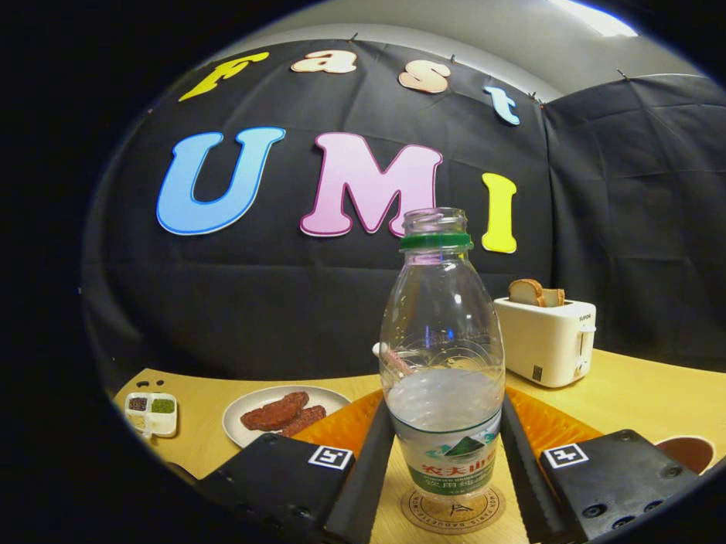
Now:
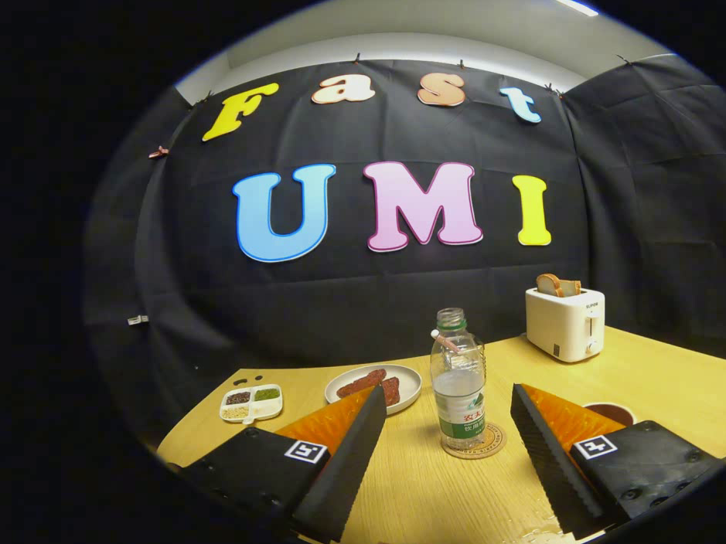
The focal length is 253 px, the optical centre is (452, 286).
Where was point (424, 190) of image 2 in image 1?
[382, 170]
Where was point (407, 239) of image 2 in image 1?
[351, 225]
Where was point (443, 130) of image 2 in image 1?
[416, 114]
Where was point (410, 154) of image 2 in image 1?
[375, 130]
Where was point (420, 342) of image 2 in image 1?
[355, 359]
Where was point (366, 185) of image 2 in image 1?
[314, 155]
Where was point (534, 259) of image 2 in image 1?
[495, 267]
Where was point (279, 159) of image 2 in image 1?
[231, 119]
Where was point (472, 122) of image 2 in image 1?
[448, 112]
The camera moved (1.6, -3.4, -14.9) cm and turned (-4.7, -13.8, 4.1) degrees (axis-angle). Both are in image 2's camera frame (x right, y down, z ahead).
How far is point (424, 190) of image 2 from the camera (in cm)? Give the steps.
In image 1: (382, 170)
Lens distortion: too large to triangulate
Depth ≈ 67.7 cm
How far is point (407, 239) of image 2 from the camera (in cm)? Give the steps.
In image 1: (351, 225)
Lens distortion: too large to triangulate
Depth ≈ 66.5 cm
